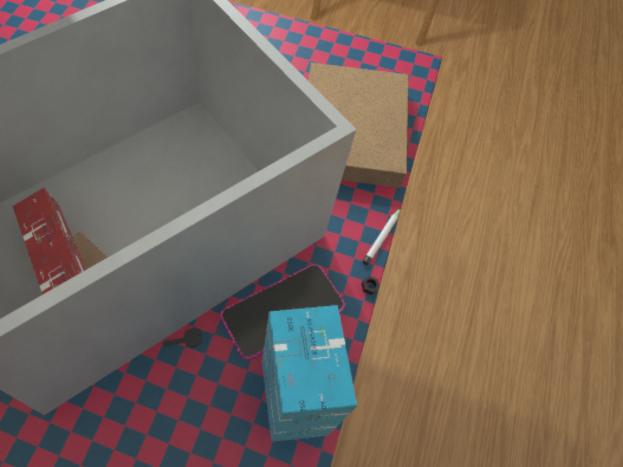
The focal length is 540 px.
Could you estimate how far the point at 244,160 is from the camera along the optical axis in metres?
0.77

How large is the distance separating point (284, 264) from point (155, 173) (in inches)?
8.79

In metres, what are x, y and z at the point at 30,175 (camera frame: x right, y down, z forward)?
(-0.375, -0.078, 0.687)

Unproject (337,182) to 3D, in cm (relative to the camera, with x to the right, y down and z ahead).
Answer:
(2.8, -5.6, 60.9)

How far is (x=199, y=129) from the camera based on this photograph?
78.3 cm

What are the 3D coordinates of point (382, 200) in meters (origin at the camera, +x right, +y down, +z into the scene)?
(0.095, -0.046, 0.764)

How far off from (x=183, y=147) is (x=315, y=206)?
254 mm

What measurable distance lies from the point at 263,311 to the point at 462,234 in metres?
1.07

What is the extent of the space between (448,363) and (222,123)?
934 millimetres

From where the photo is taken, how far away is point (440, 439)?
4.369 feet

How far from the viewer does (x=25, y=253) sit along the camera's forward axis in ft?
2.16

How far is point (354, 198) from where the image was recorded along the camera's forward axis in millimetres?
760

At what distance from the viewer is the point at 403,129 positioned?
2.565 ft

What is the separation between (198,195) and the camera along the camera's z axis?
729mm

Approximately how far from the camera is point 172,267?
1.647 ft

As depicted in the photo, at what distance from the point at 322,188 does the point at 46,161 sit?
1.241 ft

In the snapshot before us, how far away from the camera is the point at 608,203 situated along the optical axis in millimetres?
1718
